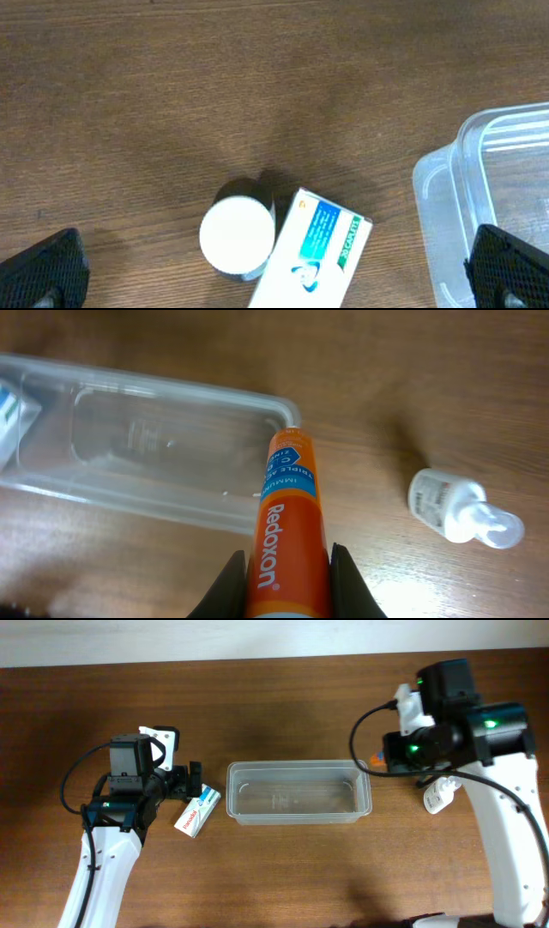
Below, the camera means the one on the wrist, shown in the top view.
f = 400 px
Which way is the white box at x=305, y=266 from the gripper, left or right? right
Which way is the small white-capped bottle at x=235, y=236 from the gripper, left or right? left
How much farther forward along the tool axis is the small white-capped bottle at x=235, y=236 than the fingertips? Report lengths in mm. about 47 mm
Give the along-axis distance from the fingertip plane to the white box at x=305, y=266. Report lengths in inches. about 3.8 in
